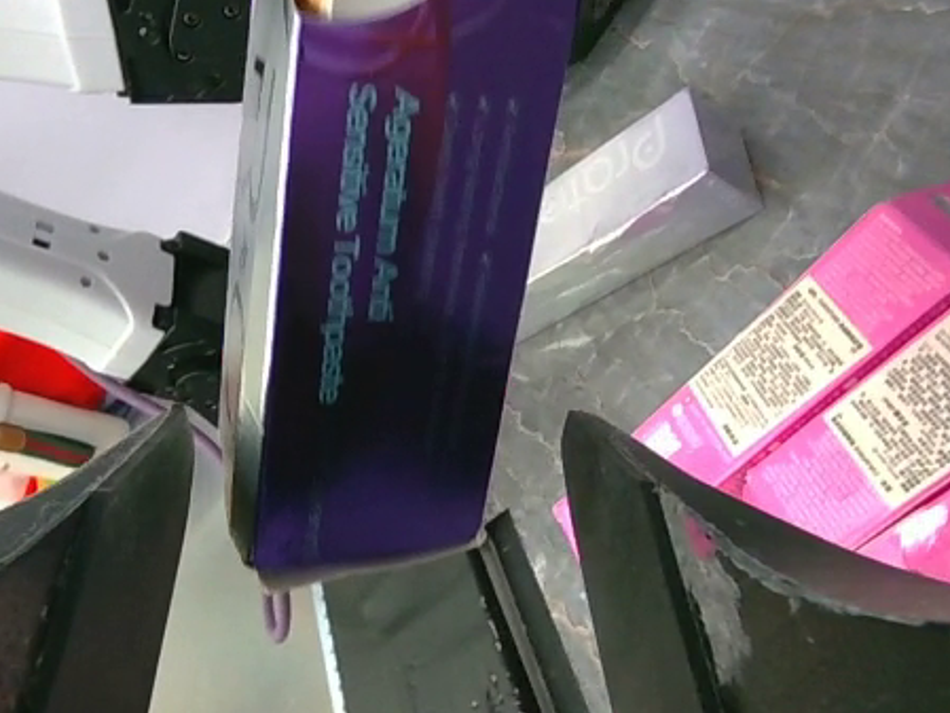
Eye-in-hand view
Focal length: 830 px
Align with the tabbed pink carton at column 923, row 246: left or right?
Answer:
right
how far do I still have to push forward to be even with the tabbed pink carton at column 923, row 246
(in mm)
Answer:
87mm
